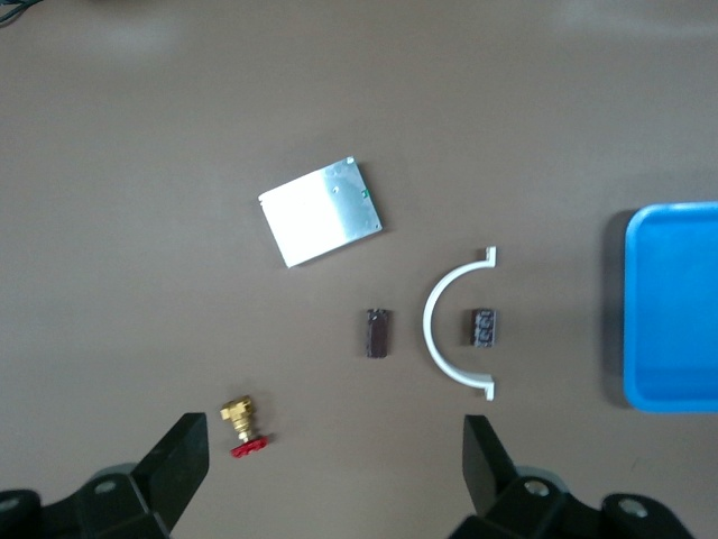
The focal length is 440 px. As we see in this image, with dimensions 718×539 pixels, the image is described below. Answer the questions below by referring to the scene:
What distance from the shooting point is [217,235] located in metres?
0.596

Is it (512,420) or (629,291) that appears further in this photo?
(512,420)

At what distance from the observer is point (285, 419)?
61.5 cm

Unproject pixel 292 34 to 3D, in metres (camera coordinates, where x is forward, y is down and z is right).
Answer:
(0.567, -0.315, -0.092)

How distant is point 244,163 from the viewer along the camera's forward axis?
0.585 m

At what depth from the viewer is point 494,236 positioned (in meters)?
0.575

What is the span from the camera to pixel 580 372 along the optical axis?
0.583 m

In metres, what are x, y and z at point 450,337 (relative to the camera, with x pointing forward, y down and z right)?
(0.590, 0.086, 0.119)

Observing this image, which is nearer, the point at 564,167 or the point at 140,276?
the point at 564,167

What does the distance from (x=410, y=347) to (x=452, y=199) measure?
0.207 m

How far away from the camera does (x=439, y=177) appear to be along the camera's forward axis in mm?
573

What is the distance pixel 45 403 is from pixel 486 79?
30.28 inches

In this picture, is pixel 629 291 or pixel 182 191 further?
pixel 182 191

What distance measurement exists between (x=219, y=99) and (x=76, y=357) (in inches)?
16.55

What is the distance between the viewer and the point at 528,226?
0.571m

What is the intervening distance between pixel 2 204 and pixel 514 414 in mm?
774

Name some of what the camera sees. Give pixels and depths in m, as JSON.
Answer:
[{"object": "brass valve", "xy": [241, 423], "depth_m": 0.595}]

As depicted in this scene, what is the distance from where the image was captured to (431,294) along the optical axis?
1.869ft
